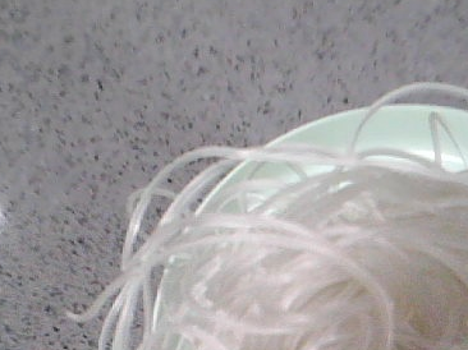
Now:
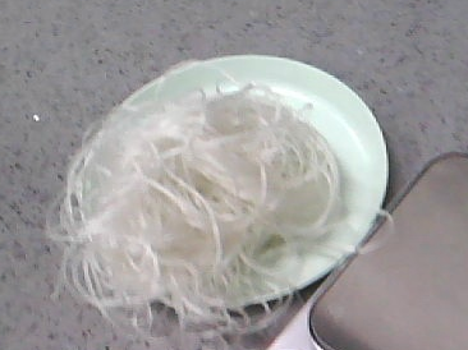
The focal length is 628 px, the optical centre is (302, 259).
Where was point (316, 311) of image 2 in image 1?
out of view
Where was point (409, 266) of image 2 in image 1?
out of view
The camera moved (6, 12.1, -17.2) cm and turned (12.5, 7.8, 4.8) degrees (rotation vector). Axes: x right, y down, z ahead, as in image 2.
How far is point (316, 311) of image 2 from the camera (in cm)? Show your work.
In image 1: out of view, so can't triangulate
Depth by eye ≈ 32.2 cm
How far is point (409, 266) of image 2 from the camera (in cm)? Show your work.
In image 1: out of view, so can't triangulate
Depth by eye ≈ 33.0 cm
